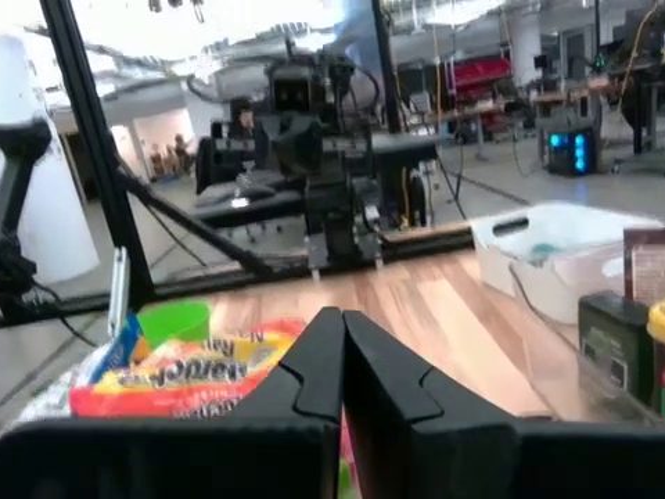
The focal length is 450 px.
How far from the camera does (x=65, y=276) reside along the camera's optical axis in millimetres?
3562

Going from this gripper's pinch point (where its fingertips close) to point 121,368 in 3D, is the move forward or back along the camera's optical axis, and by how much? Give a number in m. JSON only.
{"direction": "forward", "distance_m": 0.186}

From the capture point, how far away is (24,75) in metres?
3.40

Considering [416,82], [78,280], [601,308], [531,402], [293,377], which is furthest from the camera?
[416,82]

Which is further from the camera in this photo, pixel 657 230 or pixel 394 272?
pixel 394 272

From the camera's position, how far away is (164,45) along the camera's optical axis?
4015mm

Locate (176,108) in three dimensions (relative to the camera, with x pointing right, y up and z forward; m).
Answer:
(-1.484, 1.335, 4.186)

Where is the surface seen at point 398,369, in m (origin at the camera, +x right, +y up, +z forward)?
(0.010, -0.019, 0.073)

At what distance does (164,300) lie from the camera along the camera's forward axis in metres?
0.79

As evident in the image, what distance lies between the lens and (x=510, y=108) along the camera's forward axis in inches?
189.28

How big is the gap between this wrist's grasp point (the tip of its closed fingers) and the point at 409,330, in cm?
44.4

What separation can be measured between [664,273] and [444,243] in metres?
0.43

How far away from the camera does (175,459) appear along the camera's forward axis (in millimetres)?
34

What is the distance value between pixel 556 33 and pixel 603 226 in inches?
193.97

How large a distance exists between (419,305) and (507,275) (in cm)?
11.5

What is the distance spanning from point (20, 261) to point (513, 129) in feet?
16.31

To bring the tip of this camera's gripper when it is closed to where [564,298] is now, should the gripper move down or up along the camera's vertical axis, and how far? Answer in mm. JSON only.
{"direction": "down", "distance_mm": 32}

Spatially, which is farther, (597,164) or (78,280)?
(597,164)

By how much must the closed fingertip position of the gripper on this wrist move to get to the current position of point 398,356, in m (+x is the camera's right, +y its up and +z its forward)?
(0.008, 0.001, -0.031)

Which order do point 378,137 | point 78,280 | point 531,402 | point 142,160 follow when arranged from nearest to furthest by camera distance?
point 531,402 → point 378,137 → point 78,280 → point 142,160

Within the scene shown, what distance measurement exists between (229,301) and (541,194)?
421.5 cm

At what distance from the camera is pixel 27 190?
832mm

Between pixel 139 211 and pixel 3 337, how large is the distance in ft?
10.69

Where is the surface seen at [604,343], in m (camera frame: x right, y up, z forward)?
(0.201, -0.070, 0.347)

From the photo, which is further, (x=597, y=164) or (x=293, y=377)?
(x=597, y=164)

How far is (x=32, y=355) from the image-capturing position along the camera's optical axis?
9.031 ft

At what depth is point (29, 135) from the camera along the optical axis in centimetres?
82.2
